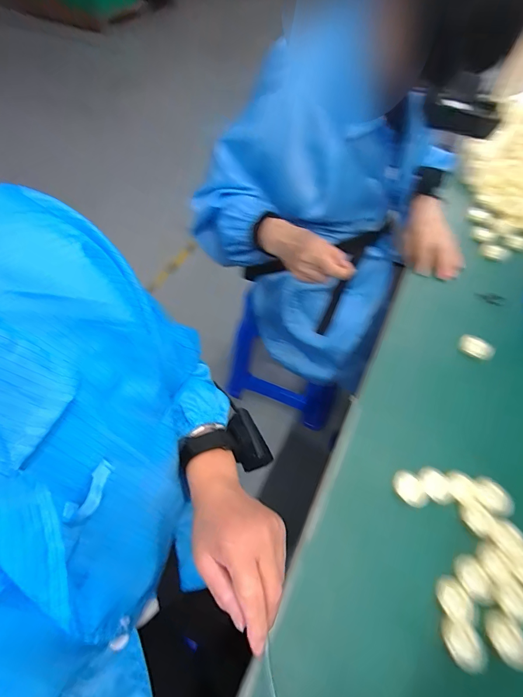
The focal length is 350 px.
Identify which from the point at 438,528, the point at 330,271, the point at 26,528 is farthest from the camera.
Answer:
the point at 330,271

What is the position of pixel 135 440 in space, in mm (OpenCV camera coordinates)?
(-100, 73, 280)

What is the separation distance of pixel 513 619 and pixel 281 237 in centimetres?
51.6

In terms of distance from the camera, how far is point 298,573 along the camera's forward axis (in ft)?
1.182

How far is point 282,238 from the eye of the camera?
1.755ft

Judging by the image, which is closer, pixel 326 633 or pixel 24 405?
pixel 24 405

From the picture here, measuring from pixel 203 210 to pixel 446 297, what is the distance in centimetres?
44.1

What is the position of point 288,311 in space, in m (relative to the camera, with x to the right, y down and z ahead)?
(0.062, -0.084, 0.803)

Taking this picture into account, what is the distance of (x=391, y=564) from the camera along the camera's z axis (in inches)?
14.24

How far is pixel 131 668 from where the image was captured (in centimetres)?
41.7

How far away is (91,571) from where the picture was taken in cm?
25.4

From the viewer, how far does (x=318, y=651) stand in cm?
32.7

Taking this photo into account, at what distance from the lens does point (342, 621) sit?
0.338m

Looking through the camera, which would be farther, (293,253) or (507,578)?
(293,253)

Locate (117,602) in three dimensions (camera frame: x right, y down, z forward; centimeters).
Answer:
(-11.5, 20.3, 28.2)

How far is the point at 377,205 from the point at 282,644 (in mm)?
663

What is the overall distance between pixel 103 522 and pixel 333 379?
0.699 meters

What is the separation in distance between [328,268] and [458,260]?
0.892 feet

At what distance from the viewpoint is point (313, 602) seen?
13.68 inches

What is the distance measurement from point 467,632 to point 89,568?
0.339m

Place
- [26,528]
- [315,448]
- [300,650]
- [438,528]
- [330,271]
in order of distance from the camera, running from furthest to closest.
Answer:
[315,448], [330,271], [438,528], [300,650], [26,528]

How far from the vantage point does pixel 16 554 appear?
18.6 cm

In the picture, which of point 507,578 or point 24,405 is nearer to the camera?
point 24,405
